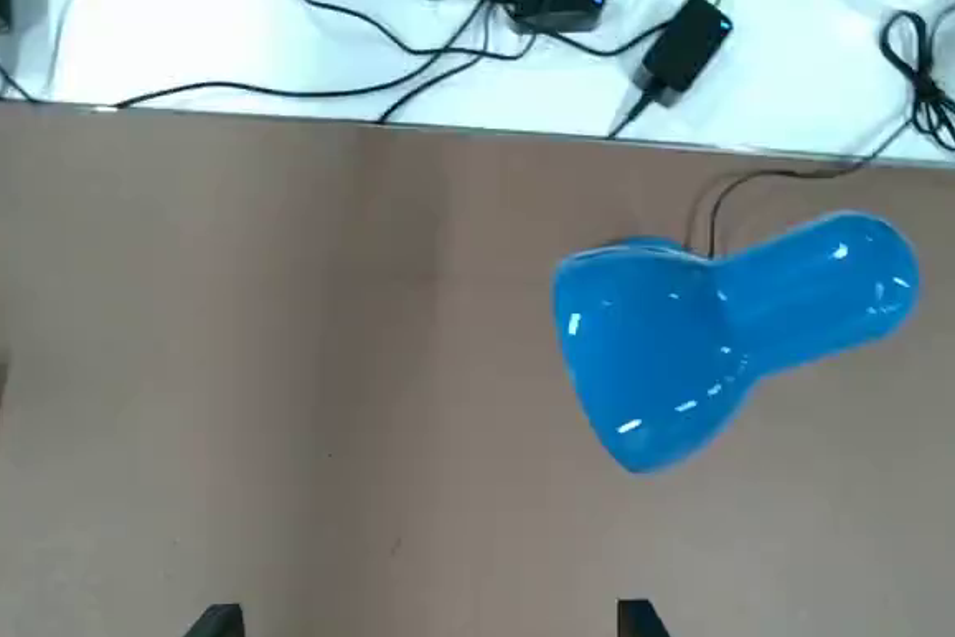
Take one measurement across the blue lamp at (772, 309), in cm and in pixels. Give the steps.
Real size ≈ 13.6 cm
Edge pixels: (571, 377), (915, 262)
Size in pixels = √((915 - 571)² + (377 - 262)²) = 363 px
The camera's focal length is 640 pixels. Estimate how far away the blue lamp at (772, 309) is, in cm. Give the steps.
Depth = focal length · real size / size in pixels = 640 · 13.6 / 363 = 24.0 cm
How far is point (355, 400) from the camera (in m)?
0.568
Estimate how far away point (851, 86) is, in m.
0.603
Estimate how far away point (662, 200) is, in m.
0.587
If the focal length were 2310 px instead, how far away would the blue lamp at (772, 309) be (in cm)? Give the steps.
Depth = focal length · real size / size in pixels = 2310 · 13.6 / 363 = 86.5 cm
